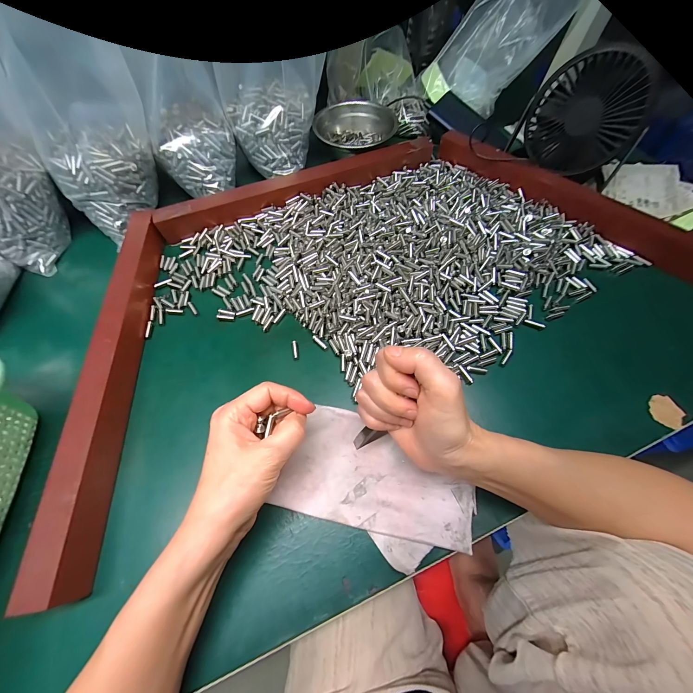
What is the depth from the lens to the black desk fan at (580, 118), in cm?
36.6
